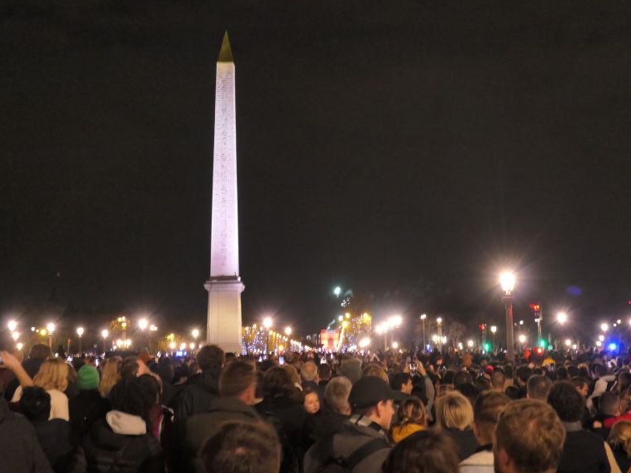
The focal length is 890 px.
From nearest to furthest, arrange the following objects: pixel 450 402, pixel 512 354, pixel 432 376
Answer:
pixel 450 402 → pixel 432 376 → pixel 512 354

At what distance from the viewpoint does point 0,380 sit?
10.4 meters

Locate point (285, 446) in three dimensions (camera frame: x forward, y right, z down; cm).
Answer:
(755, -26, 180)

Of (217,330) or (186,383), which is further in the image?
(217,330)

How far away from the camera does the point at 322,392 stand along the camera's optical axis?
36.4ft

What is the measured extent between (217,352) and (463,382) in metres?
3.87

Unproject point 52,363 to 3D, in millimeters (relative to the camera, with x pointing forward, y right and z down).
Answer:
(8888, -2654, 1281)

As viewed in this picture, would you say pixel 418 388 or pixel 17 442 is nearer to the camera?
pixel 17 442

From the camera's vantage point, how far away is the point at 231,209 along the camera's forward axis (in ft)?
162

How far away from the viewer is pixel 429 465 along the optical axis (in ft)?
12.6

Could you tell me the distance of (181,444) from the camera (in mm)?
5941

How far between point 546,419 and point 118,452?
3.07m

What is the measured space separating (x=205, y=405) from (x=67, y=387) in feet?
8.20

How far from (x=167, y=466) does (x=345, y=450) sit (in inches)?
52.4

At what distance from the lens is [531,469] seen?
4568mm

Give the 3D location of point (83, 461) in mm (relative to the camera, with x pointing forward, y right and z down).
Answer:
(6329, -1662, 1617)

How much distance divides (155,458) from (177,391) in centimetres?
430

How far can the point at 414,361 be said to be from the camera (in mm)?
21889

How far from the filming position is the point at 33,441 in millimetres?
6430

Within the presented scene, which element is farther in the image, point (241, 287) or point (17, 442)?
point (241, 287)

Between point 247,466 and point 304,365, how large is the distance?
9.58 metres

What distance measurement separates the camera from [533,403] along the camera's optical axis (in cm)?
474

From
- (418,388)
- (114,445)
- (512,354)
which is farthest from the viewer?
(512,354)
